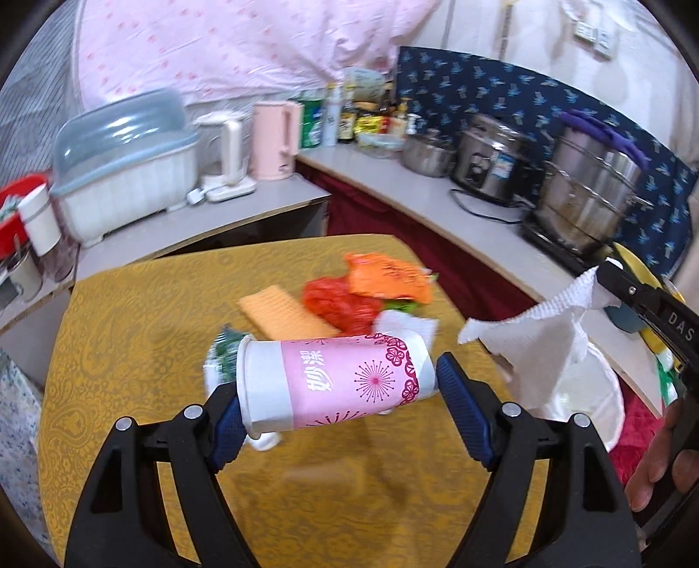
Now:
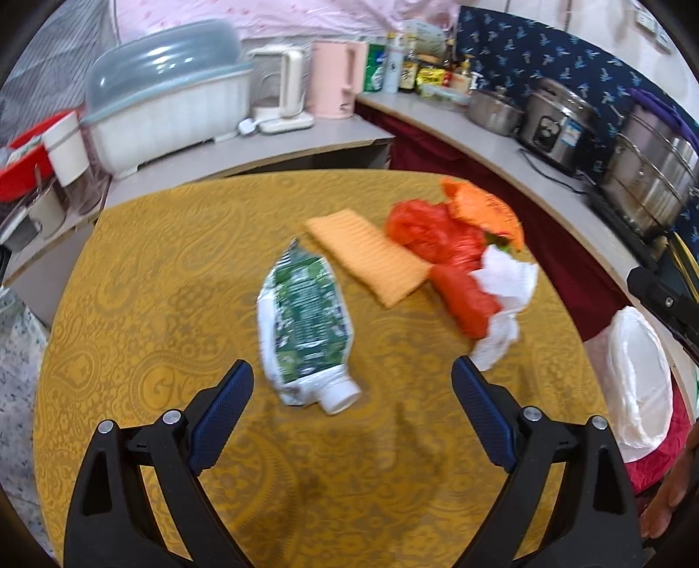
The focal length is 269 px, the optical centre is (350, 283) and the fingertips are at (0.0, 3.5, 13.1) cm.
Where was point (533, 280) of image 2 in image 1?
[431, 334]
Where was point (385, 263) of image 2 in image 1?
[301, 333]
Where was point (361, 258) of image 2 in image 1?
[282, 330]
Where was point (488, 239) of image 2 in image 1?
[387, 304]
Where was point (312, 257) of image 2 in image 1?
[241, 334]
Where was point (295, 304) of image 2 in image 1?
[232, 371]
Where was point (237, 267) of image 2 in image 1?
[189, 340]
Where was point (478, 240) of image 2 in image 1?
[374, 307]
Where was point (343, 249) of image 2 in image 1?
[267, 323]
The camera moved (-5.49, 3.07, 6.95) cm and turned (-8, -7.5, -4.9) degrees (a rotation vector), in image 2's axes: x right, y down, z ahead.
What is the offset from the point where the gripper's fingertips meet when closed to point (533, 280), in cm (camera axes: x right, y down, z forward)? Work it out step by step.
Same point in image 1: (431, 334)
Lens distortion: too large to triangulate
Depth by eye ≈ 23.0 cm
Right of the camera ≈ 18.8 cm
Down from the camera ≈ -0.3 cm
Offset = (right, down, depth) - fingertips = (18.8, -0.3, 23.0) - (0.0, 3.5, 13.1) = (18.8, -3.8, 9.9) cm
If I closed now, would that point be between the fingertips? no
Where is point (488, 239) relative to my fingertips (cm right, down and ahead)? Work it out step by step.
Same point in image 1: (387, 304)
Lens distortion: too large to triangulate
Depth by eye ≈ 24.6 cm
Right of the camera ≈ 14.1 cm
Down from the camera ≈ -4.5 cm
Offset = (right, down, depth) - fingertips = (14.1, -4.5, 24.6) - (0.0, 3.5, 13.1) = (14.1, -8.0, 11.5) cm
If I closed now, would that point be between the fingertips? no
